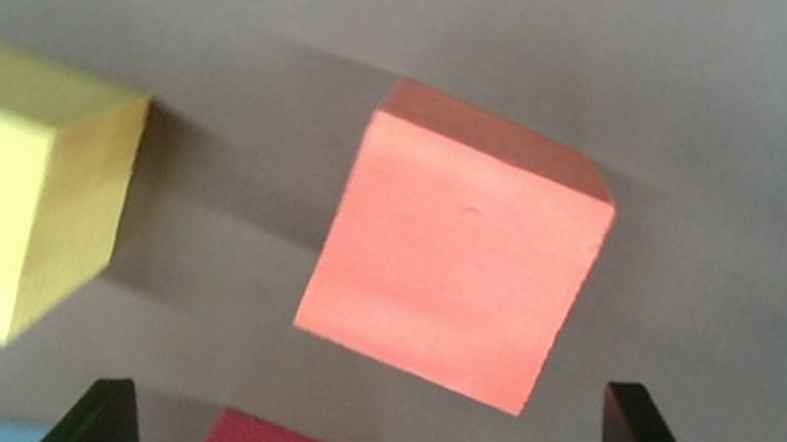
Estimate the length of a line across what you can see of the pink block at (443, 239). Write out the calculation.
Real span: about 6.0 cm
Opposite edges: (343, 198), (575, 294)
Span in pixels = sqrt((575 - 343)^2 + (294 - 198)^2) = 251 px
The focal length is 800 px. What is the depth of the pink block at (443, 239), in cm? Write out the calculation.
Depth = focal length * real span / span in pixels = 800 * 6.0 / 251 = 19.1 cm
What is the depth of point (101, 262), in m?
0.26
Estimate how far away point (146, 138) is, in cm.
25.5
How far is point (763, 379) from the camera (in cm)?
25.5
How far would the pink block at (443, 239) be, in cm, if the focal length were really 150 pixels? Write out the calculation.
Depth = focal length * real span / span in pixels = 150 * 6.0 / 251 = 3.6 cm
